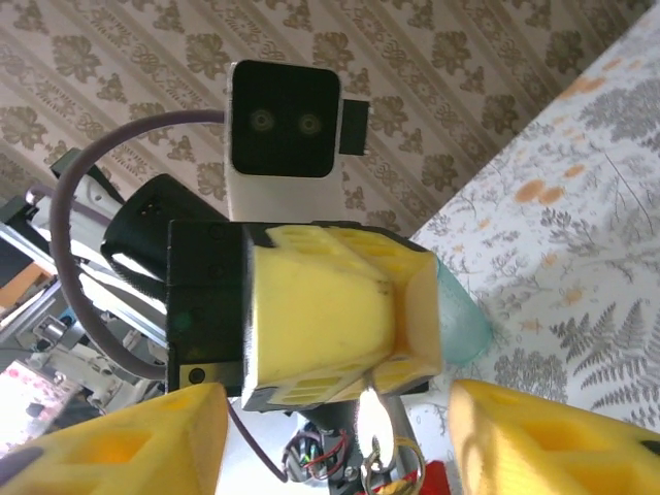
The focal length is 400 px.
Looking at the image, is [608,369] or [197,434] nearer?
[197,434]

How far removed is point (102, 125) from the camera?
0.64 metres

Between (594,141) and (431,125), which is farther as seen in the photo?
(431,125)

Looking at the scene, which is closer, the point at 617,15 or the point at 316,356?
the point at 316,356

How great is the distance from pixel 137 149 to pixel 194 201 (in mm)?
516

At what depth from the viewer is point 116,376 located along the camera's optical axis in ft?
3.86

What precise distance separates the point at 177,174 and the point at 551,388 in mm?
617

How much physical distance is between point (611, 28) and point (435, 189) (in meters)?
0.39

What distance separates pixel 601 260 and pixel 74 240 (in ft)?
1.48

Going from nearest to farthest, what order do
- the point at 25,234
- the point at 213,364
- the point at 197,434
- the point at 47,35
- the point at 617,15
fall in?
the point at 197,434 → the point at 213,364 → the point at 25,234 → the point at 47,35 → the point at 617,15

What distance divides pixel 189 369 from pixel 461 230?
19.06 inches

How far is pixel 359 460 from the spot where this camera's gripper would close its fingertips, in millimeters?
353

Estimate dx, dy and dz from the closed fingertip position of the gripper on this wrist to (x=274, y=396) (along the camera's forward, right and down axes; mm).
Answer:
(8, -16, 2)

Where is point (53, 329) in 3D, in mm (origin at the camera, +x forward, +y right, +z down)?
(819, -576, 169)

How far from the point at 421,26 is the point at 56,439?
2.346ft

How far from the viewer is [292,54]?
2.083 feet

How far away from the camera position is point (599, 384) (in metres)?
0.29

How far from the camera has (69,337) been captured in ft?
2.65

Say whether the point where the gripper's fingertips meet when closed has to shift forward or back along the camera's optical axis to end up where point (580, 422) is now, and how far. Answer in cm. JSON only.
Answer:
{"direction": "back", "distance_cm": 2.3}

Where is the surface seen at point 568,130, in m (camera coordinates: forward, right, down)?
(0.532, 0.315, -0.156)

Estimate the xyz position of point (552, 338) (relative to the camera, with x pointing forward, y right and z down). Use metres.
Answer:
(0.341, 0.187, 0.078)

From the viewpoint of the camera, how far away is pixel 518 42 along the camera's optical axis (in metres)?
0.66

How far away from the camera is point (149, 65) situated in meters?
0.62

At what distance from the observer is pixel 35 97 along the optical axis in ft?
2.03

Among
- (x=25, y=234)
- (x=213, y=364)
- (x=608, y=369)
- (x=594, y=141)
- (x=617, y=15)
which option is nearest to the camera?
(x=213, y=364)

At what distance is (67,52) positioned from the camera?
0.60m

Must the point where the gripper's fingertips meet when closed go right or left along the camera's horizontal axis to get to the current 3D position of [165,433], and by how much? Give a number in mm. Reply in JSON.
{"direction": "left", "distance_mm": 30}
